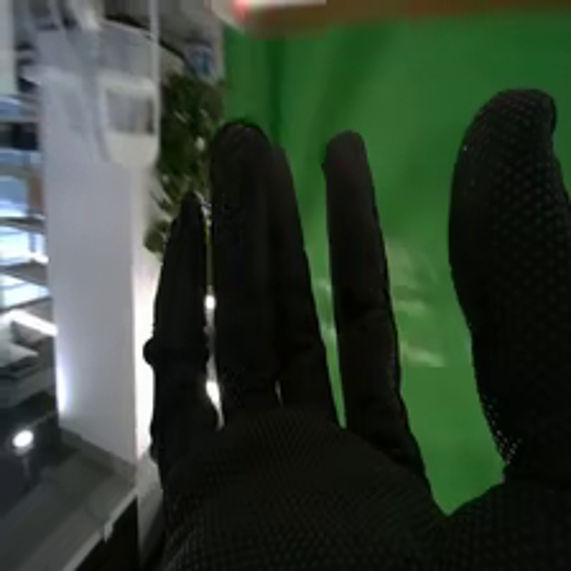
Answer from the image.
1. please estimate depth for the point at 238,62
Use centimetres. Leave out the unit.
125.7
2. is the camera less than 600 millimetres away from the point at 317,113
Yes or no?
No.
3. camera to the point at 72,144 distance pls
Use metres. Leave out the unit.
2.663
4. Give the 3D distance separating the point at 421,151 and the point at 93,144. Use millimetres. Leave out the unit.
2757
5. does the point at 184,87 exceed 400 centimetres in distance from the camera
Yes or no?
No.
